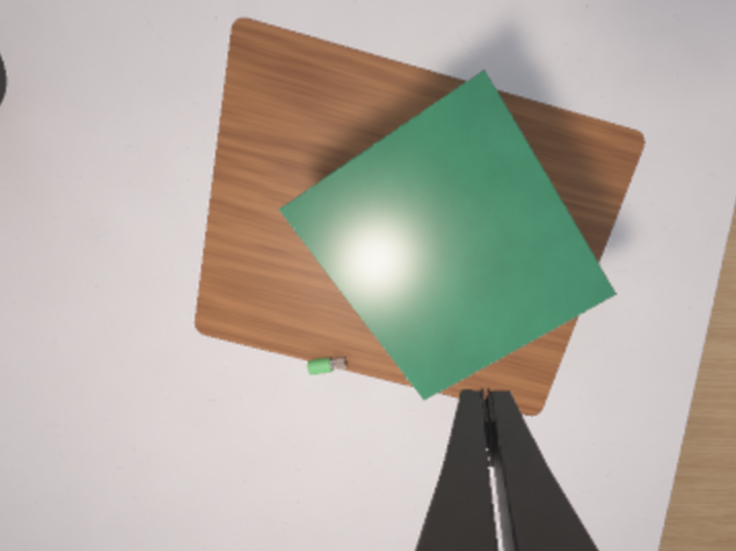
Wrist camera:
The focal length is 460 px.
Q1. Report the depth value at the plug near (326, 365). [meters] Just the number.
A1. 0.481

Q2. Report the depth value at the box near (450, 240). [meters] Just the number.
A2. 0.344

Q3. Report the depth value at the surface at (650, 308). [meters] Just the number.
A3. 0.408

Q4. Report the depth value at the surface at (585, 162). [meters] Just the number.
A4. 0.375

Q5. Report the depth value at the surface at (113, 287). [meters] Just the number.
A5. 0.510

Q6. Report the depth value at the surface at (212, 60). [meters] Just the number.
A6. 0.413

